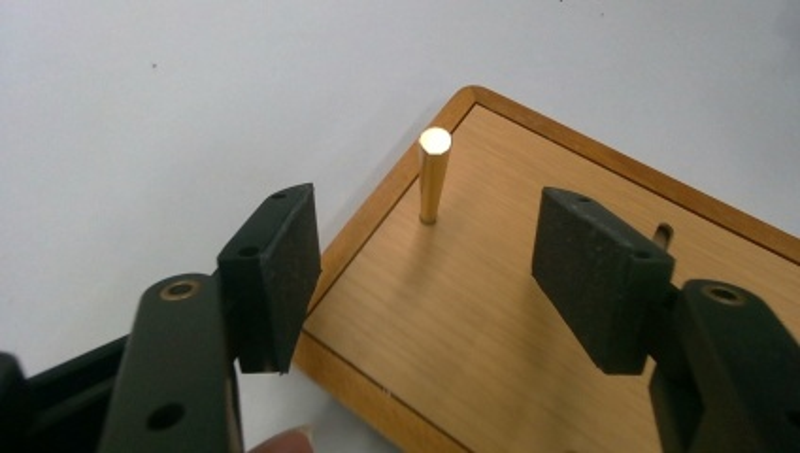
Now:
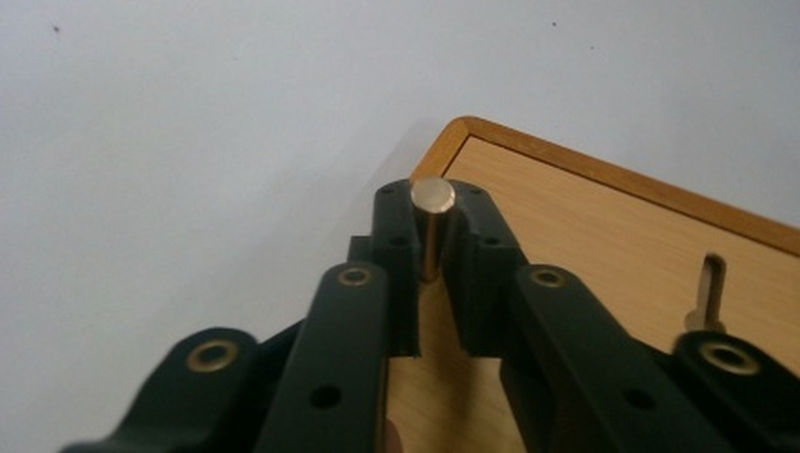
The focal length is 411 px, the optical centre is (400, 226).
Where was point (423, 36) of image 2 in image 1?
[436, 31]
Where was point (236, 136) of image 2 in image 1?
[280, 126]
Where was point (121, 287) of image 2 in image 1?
[196, 236]
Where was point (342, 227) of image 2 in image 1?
[362, 187]
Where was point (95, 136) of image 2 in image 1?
[181, 135]
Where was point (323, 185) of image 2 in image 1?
[347, 156]
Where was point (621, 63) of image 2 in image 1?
[644, 25]
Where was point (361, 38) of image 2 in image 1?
[381, 41]
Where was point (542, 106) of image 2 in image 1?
[553, 74]
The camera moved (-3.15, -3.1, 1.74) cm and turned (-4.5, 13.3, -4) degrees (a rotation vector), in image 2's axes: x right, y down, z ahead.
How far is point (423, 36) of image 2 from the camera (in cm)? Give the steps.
In image 1: (436, 31)
Lens distortion: small
With the camera's turn undone = (436, 31) rotated by (4.5, -13.3, 4) degrees = (355, -11)
Parallax in x = 355 - 423 = -68 px
Pixels from centre = 355 - 400 = -45 px
Depth = (focal length · move right - pixels from centre · move ahead) / parallax = (411 · (-3.15) - (-45) · 1.74) / (-68) = (-1294.65 - (-78.3)) / (-68) = -1216.35 / (-68) = 17.9 cm
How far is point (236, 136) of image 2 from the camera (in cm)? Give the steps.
In image 1: (280, 126)
Lens distortion: small
With the camera's turn undone = (280, 126) rotated by (4.5, -13.3, 4) degrees = (172, 66)
Parallax in y = 66 - 136 = -70 px
Pixels from centre = 66 - 226 = -160 px
Depth = (focal length · move down - pixels from centre · move ahead) / parallax = (411 · (-3.1) - (-160) · 1.74) / (-70) = (-1274.1 - (-278.4)) / (-70) = -995.7 / (-70) = 14.2 cm
